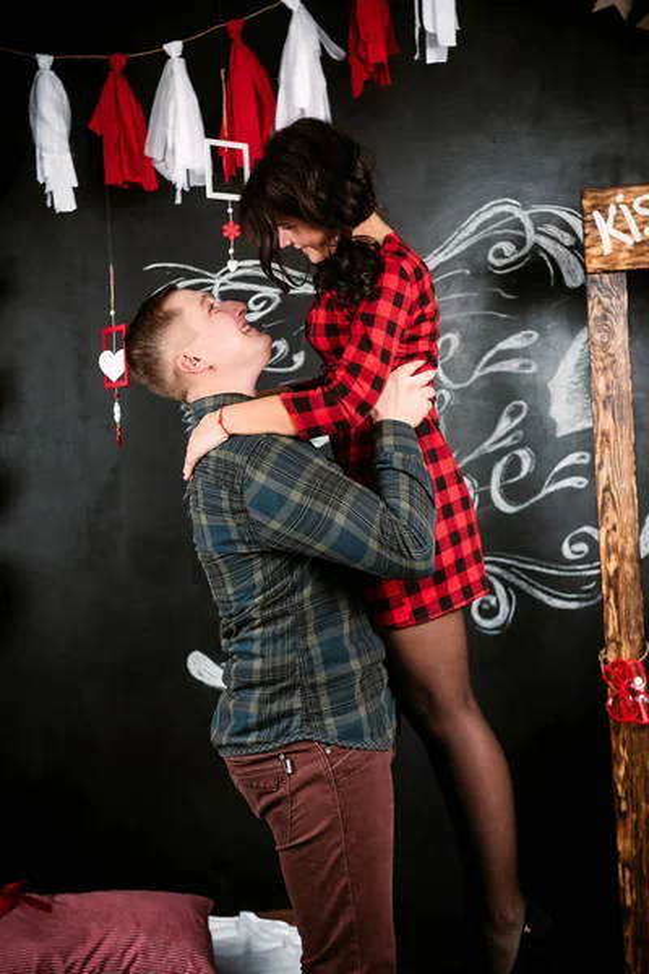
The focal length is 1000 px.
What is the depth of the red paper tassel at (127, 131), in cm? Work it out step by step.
Edges: (111, 55), (149, 192)
Physical size ≈ 41.7 cm
Size in pixels = √((149 - 111)² + (192 - 55)²) = 142 px
Distance from the camera = focal length × physical size / size in pixels = 1000 × 41.7 / 142 = 293.7 cm
